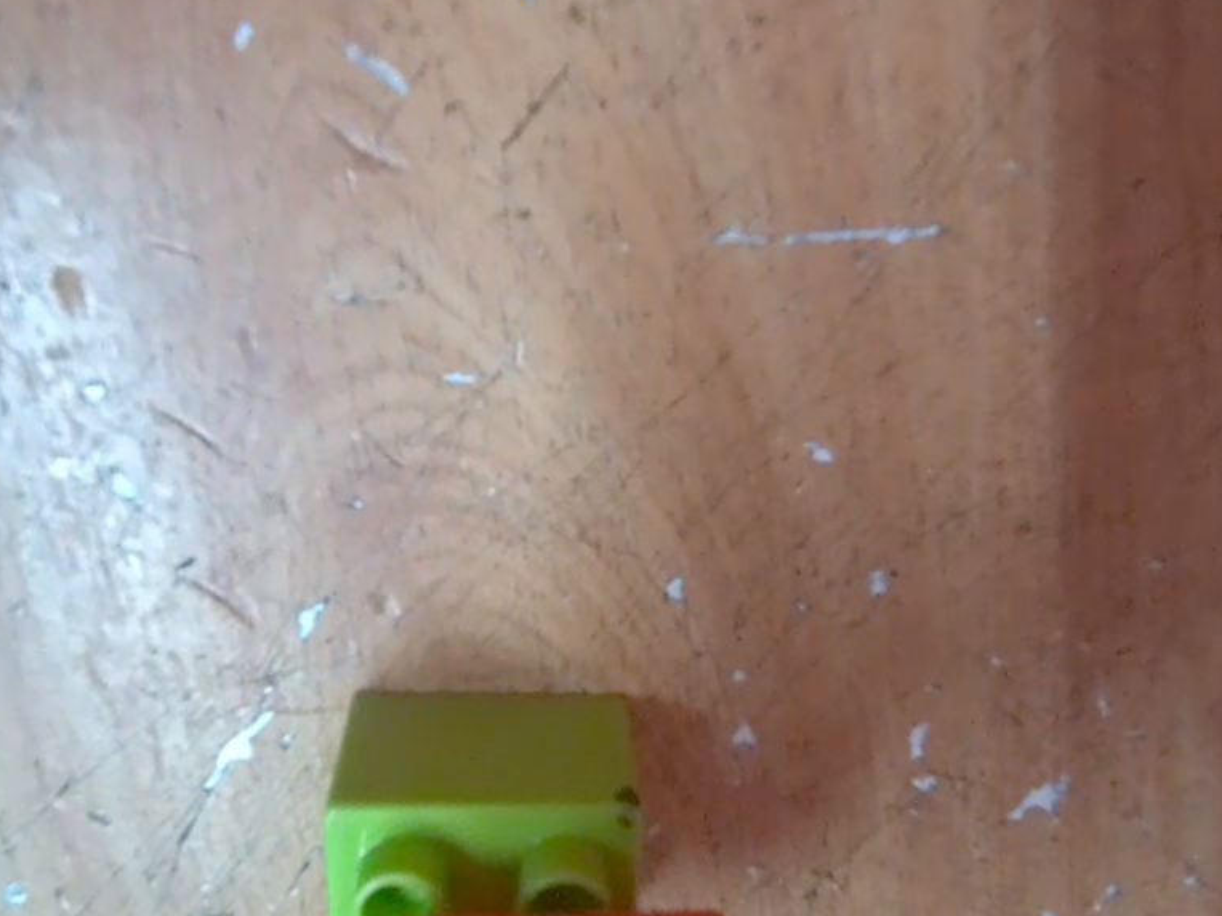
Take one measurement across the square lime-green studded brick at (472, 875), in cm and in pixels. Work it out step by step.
Physical size ≈ 3.1 cm
Edges: (329, 875), (636, 875)
Size in pixels = 636 - 329 = 307 px
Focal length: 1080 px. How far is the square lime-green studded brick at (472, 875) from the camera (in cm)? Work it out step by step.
Depth = focal length × physical size / size in pixels = 1080 × 3.1 / 307 = 10.9 cm
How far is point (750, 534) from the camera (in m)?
0.117
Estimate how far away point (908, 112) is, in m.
0.102
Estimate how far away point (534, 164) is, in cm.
10.3
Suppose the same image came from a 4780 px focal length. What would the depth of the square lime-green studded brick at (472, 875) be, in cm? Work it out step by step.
Depth = focal length × physical size / size in pixels = 4780 × 3.1 / 307 = 48.3 cm
